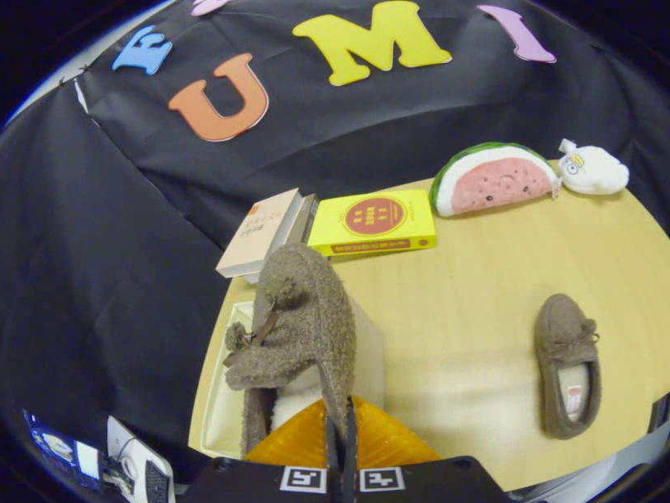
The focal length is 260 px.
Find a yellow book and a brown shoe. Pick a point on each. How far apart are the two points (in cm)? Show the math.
Yellow book: at (377, 222), depth ≈ 54.2 cm
Brown shoe: at (566, 336), depth ≈ 24.0 cm
Gap across the image ≈ 30.9 cm
Depth gap = 54.2 - 24.0 = 30.2 cm
Straight-line distance = √(gap across the image² + depth gap²) = √(30.9² + 30.2²) = 43.2 cm
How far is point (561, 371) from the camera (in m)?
0.231
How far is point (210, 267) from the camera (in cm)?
98.3
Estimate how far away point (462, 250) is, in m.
0.486
